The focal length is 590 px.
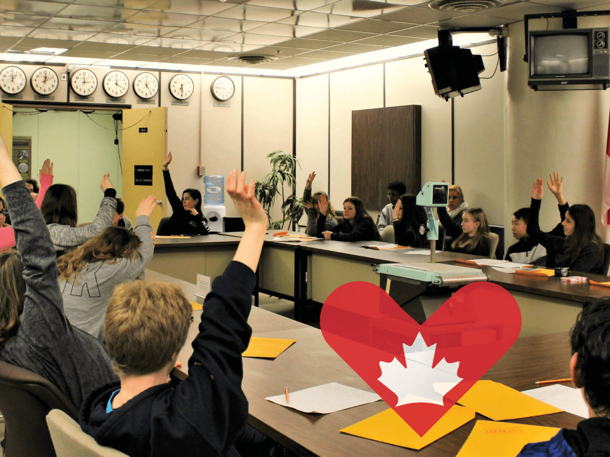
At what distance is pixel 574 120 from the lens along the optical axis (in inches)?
220

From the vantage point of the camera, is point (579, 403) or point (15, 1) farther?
point (15, 1)

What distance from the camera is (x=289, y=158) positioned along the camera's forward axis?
9.73 meters

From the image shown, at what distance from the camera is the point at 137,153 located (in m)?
8.75

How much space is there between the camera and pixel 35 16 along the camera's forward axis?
6002 mm

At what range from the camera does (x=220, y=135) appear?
962 centimetres

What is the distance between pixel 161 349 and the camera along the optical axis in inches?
50.5

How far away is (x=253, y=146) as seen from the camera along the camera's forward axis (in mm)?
9890

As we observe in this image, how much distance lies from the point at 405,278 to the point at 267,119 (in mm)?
7860

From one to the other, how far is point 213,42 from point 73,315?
5.48 metres

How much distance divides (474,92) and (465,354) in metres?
5.88

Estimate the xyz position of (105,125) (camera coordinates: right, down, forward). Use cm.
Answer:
(-348, -179, 1035)

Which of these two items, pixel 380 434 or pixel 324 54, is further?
pixel 324 54

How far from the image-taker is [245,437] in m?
2.04

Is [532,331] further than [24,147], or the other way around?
[24,147]

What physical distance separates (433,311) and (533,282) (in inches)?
27.4

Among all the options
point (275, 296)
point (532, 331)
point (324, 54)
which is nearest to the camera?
point (532, 331)

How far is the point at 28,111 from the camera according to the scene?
9.51 meters

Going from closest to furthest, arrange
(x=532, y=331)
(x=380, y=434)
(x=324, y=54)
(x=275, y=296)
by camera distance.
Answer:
(x=380, y=434) < (x=532, y=331) < (x=275, y=296) < (x=324, y=54)

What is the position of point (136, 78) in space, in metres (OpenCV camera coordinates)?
(-2.55, -2.27, 8.96)

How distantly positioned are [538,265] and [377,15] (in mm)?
2910

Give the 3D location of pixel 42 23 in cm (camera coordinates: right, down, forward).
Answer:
(-278, -218, 629)

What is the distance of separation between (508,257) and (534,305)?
1.57m
